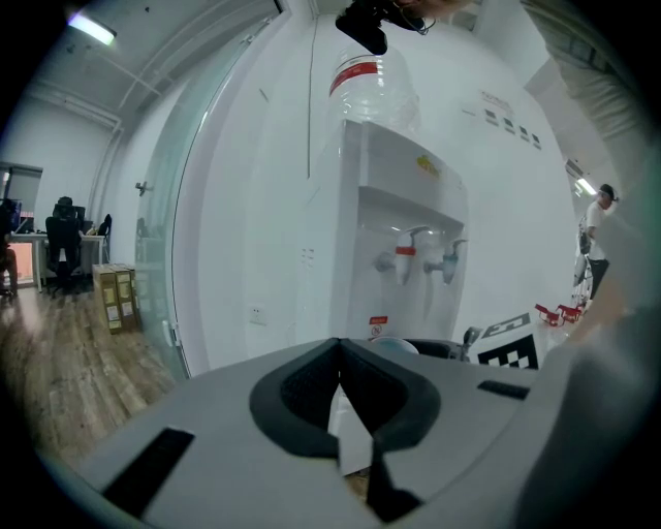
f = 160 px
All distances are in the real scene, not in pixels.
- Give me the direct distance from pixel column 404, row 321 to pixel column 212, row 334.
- around 788 mm
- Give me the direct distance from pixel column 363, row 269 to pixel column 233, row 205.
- around 570 mm
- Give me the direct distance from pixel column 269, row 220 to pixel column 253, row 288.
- around 286 mm
